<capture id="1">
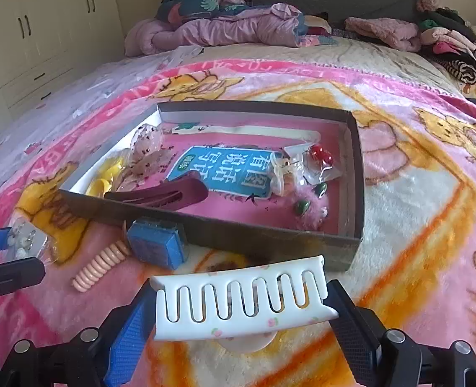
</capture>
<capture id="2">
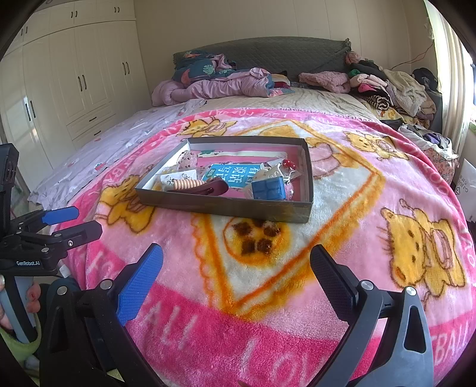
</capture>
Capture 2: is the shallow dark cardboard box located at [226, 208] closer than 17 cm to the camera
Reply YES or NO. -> NO.
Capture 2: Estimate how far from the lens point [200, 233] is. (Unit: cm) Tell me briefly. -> That's 25.5 cm.
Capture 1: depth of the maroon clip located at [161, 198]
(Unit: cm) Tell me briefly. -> Looks like 23.4 cm.
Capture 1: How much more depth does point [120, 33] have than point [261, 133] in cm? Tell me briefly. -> 194.3 cm more distance.
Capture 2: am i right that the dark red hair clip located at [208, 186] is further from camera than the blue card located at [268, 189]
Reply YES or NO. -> YES.
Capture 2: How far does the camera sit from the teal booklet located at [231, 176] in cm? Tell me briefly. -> It's 35.4 cm away.
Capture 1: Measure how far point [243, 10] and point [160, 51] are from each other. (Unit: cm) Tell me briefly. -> Close to 55.8 cm.
